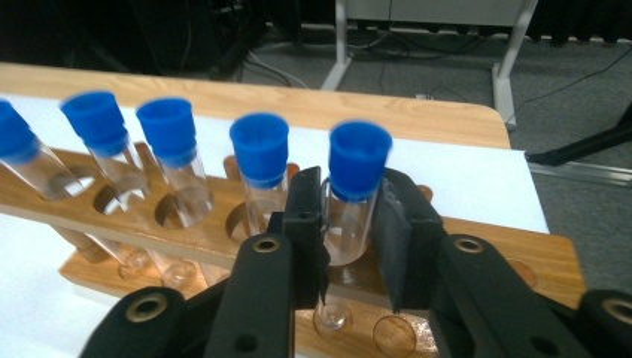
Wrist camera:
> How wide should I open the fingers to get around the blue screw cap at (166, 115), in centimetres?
1.5
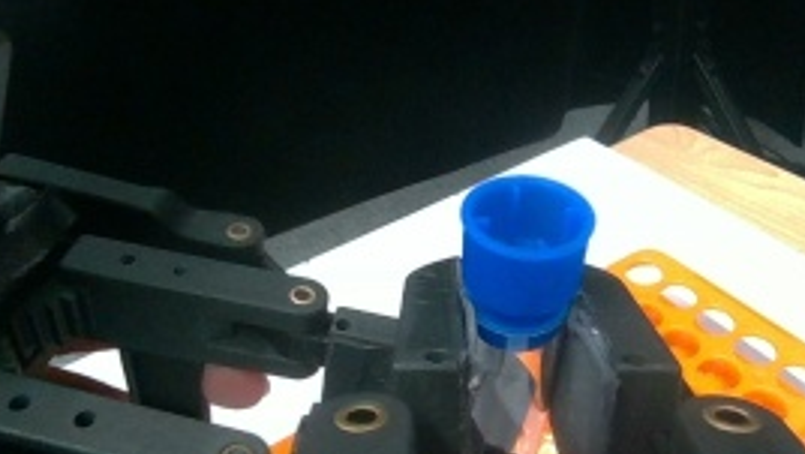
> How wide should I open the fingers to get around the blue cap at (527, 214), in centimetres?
1.3
